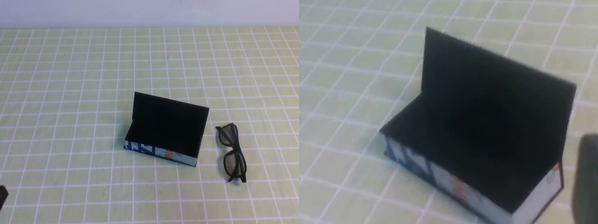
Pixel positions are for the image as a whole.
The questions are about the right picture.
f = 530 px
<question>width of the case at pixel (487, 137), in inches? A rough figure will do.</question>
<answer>6in.</answer>
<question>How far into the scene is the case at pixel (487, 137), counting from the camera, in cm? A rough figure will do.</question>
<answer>48cm.</answer>
